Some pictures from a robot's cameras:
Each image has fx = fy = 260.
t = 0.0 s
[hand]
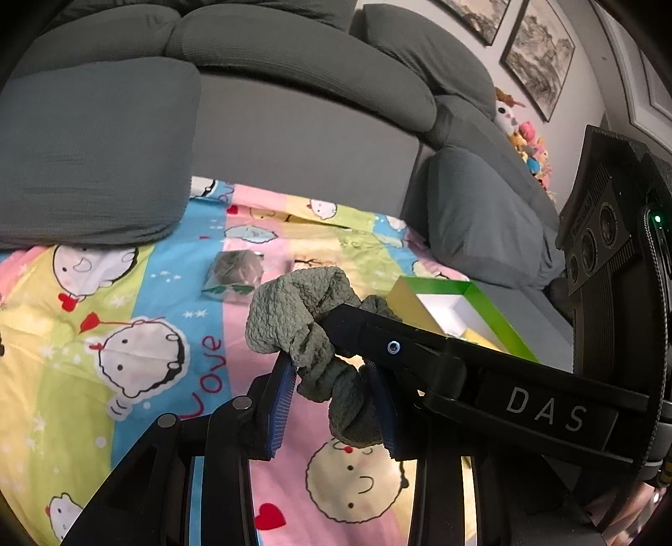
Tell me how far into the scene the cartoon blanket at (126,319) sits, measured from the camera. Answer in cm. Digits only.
23.2
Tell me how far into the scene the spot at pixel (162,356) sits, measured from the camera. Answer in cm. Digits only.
21.8
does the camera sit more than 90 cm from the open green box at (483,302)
no
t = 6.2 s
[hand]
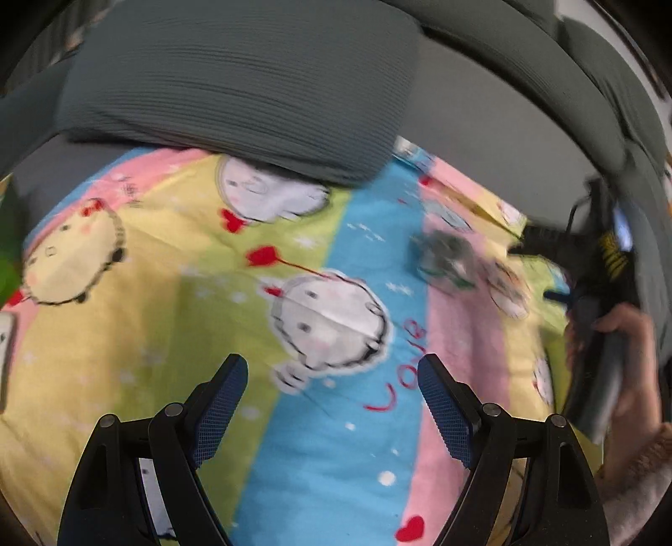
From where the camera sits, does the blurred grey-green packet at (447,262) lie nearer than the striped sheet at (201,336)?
no
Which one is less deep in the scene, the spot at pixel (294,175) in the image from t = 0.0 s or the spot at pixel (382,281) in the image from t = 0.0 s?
spot at pixel (382,281) in the image from t = 0.0 s
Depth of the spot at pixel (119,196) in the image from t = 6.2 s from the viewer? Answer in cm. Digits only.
20.5
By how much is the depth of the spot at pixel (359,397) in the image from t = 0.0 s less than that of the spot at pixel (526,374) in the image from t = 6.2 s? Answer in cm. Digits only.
13.7
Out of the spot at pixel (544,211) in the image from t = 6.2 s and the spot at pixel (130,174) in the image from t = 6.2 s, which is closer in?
spot at pixel (130,174) in the image from t = 6.2 s
